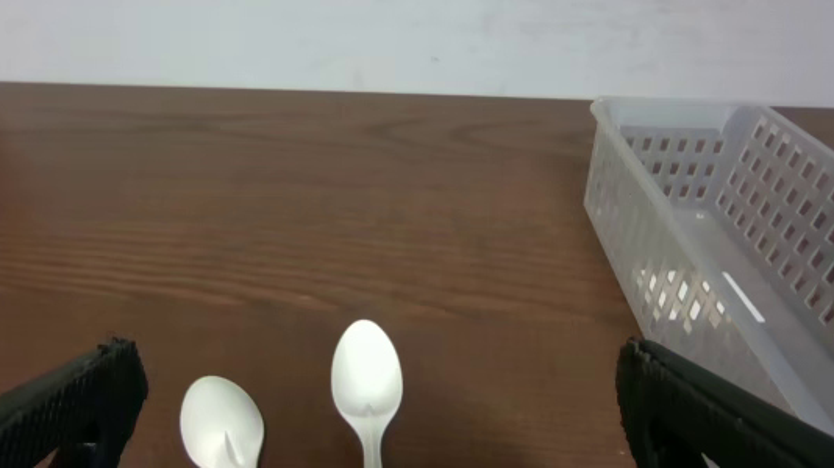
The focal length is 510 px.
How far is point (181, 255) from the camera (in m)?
0.360
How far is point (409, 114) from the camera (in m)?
0.559
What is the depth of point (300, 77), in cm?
59.0
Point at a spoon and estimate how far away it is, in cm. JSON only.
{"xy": [364, 361], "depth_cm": 27.2}
